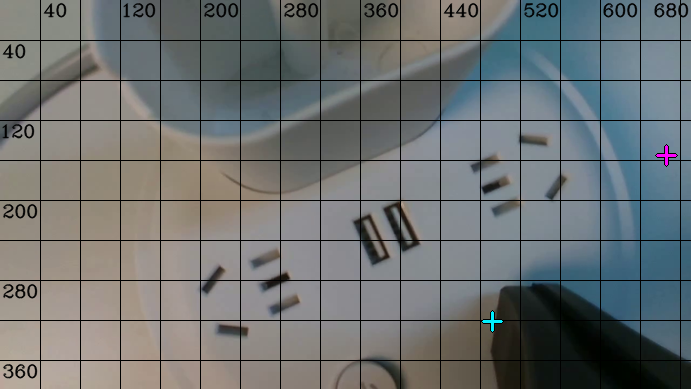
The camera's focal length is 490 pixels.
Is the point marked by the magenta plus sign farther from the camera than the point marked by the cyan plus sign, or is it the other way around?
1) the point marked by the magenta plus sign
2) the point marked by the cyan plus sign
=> 1)
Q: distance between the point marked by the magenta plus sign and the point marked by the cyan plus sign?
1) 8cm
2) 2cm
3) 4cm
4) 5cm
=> 1)
